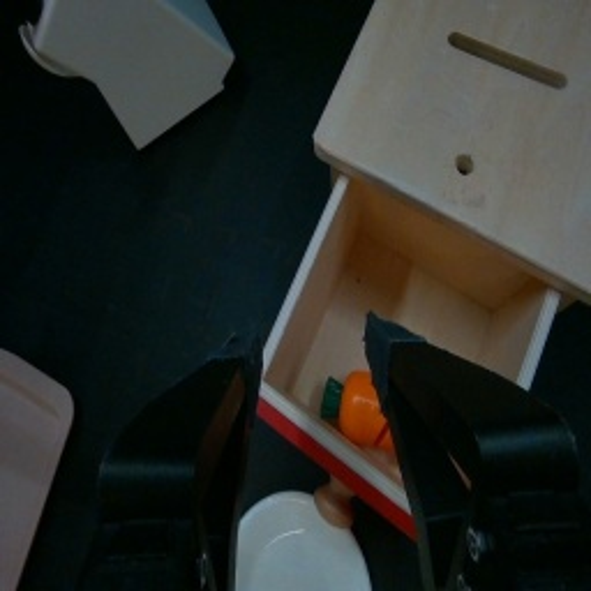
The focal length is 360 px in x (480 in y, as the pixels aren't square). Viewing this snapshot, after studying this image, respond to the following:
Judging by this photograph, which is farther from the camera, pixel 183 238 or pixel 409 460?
pixel 183 238

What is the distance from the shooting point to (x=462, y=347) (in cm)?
26.8

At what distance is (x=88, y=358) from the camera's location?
0.314 meters

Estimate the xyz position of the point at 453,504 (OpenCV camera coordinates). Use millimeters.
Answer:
(45, 46, 104)

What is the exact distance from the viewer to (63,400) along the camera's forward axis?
298 mm

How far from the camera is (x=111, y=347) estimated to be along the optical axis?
314 mm

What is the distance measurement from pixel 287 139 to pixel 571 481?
0.311m

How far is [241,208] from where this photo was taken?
331 millimetres

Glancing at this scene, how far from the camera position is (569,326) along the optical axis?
0.867 ft

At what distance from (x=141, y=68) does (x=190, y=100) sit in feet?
0.168

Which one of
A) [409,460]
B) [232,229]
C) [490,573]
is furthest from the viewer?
[232,229]

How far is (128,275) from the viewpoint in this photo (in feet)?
1.084

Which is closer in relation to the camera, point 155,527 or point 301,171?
point 155,527

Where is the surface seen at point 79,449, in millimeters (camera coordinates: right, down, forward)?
(-178, 95, 293)

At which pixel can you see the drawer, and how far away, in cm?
(405, 312), 28.1 cm

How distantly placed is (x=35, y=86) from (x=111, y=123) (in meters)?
0.117

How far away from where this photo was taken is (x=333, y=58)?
1.182 ft

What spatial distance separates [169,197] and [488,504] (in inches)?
13.13
